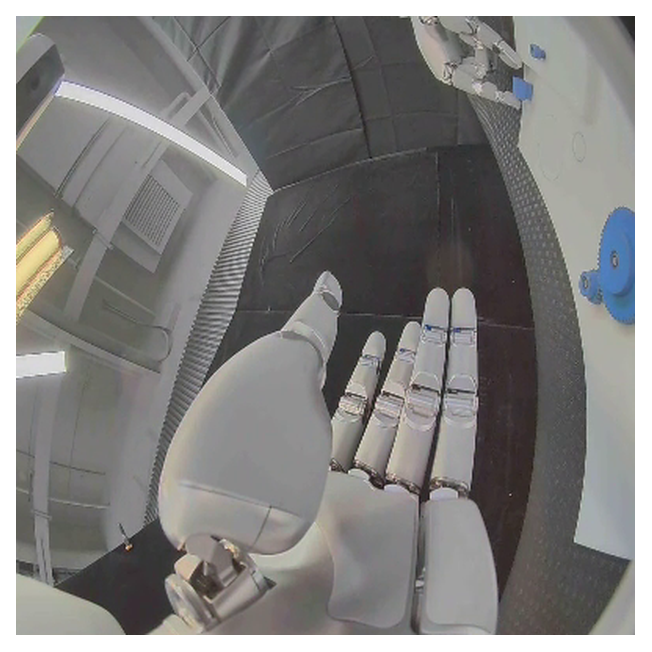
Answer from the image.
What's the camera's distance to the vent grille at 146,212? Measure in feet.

About 4.9ft

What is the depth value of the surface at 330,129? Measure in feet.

About 3.3ft

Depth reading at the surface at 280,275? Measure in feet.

About 3.7ft

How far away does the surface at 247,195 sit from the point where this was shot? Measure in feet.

About 6.5ft

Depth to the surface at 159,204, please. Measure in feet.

About 5.2ft

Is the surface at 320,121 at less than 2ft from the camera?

No

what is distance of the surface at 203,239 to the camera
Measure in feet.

About 6.2ft

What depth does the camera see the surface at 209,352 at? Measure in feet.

About 4.4ft

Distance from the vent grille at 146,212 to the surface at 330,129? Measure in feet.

About 5.9ft

